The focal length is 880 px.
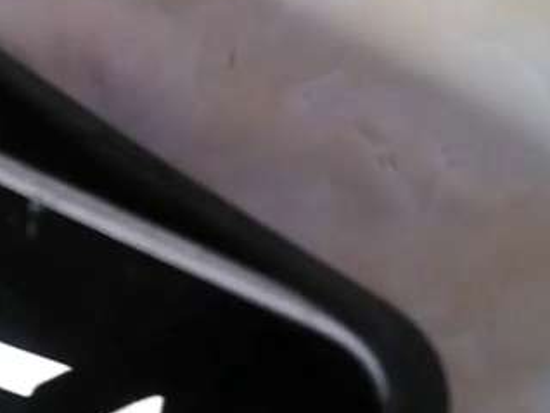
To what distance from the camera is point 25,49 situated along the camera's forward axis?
0.187 meters

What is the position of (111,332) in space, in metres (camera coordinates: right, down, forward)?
(-0.020, 0.015, 0.106)

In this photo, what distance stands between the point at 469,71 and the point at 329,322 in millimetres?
58

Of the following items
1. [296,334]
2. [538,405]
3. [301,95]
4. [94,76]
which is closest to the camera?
[296,334]

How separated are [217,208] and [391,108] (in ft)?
0.122

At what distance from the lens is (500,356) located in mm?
135

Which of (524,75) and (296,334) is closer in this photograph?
(296,334)

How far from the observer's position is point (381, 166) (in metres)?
0.146

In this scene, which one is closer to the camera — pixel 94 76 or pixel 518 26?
pixel 518 26

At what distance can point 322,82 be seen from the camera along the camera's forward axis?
15.3 centimetres

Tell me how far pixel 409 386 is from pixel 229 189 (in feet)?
0.219

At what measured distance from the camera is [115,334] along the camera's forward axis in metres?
0.106

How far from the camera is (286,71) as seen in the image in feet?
0.512

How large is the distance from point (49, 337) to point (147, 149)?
67 mm

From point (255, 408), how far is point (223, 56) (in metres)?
0.079

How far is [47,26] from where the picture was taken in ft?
0.605

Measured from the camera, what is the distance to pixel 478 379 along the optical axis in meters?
0.136

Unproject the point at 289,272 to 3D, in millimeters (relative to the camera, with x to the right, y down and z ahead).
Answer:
(2, 8, 115)

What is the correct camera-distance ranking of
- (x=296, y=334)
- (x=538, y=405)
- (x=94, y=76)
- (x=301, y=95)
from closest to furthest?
(x=296, y=334)
(x=538, y=405)
(x=301, y=95)
(x=94, y=76)

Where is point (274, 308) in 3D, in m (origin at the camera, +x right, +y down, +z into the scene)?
(0.000, 0.012, 0.102)

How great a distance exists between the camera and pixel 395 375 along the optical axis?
10.1cm

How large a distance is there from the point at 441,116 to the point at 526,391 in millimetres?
45

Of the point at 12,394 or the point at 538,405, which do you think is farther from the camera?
the point at 538,405
